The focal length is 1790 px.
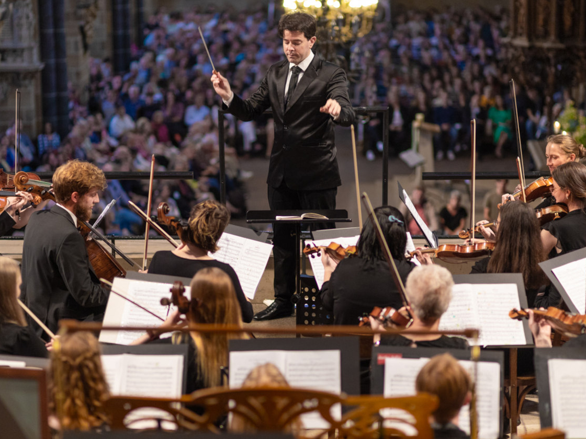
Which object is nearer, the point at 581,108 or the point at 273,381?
the point at 273,381

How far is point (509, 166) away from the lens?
105 feet

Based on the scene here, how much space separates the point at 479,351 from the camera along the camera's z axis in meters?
5.02

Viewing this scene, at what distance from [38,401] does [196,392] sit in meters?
0.43

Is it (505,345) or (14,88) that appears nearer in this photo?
(505,345)

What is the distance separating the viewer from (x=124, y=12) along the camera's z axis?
46.1 metres

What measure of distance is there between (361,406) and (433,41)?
37.6 m

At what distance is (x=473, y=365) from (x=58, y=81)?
77.5ft

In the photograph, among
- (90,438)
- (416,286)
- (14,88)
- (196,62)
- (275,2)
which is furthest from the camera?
(275,2)

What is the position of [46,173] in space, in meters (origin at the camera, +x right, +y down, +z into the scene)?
(-1.45, -0.27, 10.52)

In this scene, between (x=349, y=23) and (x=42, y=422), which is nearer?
(x=42, y=422)

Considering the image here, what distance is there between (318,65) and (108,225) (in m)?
10.4

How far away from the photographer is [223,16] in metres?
49.2

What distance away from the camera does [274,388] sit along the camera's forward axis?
4.70m

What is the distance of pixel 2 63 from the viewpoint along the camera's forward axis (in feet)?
86.8

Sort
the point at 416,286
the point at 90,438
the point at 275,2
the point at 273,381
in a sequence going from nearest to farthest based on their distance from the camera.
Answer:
the point at 90,438 → the point at 273,381 → the point at 416,286 → the point at 275,2

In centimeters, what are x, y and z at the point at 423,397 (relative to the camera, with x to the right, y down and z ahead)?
(35, 48, 480)

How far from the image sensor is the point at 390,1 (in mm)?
53384

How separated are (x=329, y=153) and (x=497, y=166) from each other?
74.9ft

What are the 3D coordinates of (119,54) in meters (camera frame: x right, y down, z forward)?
(-4.36, -4.15, 44.97)

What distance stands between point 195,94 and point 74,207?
901 inches

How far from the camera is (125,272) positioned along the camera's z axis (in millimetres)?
8342

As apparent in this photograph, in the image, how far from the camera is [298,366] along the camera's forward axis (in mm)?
5647
